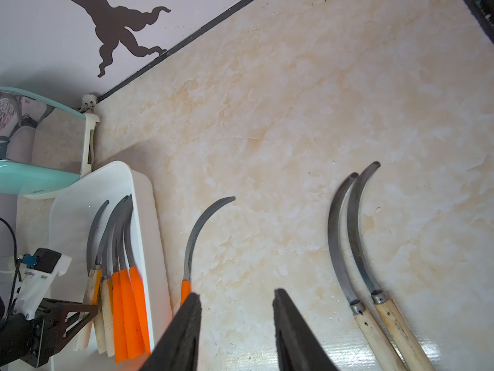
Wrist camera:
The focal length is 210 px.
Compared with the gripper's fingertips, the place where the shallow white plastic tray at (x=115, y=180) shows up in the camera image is higher.
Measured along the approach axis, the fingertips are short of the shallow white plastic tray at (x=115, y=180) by 340 millimeters.
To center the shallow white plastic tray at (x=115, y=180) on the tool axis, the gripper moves 262 millimeters to the left and 109 millimeters down.
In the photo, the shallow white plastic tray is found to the left of the gripper.
